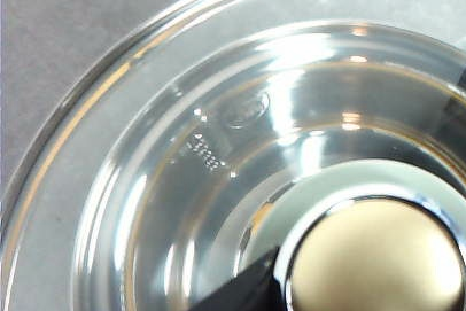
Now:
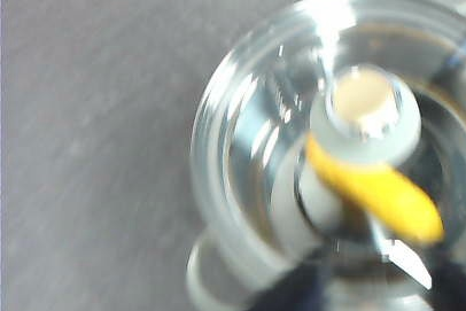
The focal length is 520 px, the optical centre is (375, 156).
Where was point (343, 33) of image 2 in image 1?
[304, 74]
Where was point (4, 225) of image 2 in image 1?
out of view
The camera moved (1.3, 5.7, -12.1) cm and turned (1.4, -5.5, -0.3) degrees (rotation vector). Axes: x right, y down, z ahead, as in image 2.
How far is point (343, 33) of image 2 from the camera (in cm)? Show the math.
In image 1: (304, 74)
Lens distortion: small
Corrected for the turn = (304, 74) rotated by (-1.4, 5.5, 0.3) degrees = (355, 87)
Disparity in y = 87 - 33 = 54 px
Pixels from centre = 87 - 156 = -69 px
Depth = (focal length * move down - pixels from centre * move ahead) / disparity = (520 * 5.7 - (-69) * (-12.1)) / 54 = (2964 - 834.9) / 54 = 2129.1 / 54 = 39.4 cm
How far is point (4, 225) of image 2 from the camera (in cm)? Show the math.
In image 1: out of view, so can't triangulate
Depth by eye ≈ 48.6 cm
